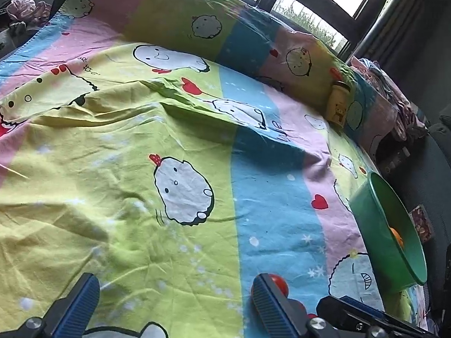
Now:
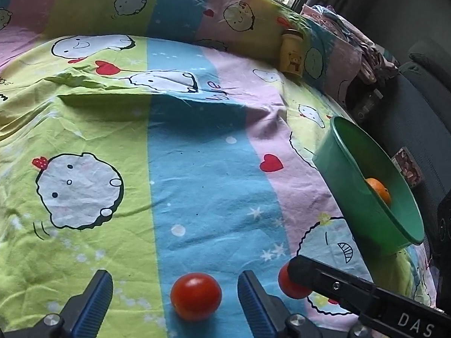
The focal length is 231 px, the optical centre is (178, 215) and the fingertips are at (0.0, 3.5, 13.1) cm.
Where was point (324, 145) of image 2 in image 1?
[359, 194]
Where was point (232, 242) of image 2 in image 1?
[290, 258]
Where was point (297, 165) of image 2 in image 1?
[338, 207]
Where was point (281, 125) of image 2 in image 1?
[328, 172]
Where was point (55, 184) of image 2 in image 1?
[166, 181]
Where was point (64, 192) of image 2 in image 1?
[172, 190]
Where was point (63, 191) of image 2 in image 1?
[172, 189]
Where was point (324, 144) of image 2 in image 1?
[359, 193]
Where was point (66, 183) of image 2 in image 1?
[173, 183]
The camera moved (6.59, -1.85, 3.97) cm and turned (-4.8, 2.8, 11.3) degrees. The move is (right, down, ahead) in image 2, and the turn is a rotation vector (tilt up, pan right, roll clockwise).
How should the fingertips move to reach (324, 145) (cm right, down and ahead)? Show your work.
Match in image 1: (359, 194)
Lens distortion: too large to triangulate
Estimated depth: about 22.8 cm
Right of the camera: about 17.5 cm
Down from the camera: about -8.5 cm
Offset = (right, down, depth) - fingertips = (17.5, -8.5, 22.8) - (0.0, 3.5, 13.1) = (17.5, -12.0, 9.7) cm
Would the fingertips close on that exact spot? no
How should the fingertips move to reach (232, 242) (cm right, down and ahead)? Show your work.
Match in image 1: (290, 258)
Lens distortion: too large to triangulate
Estimated depth: about 18.7 cm
Right of the camera = (x - centre x) * depth / focal length = (232 - 178) * 18.7 / 231 = 4.4 cm
Down from the camera = (y - centre y) * depth / focal length = (242 - 215) * 18.7 / 231 = 2.2 cm
Offset = (right, down, depth) - fingertips = (4.4, 2.2, 18.7) - (0.0, 3.5, 13.1) = (4.4, -1.3, 5.6) cm
Would the fingertips close on that exact spot? no
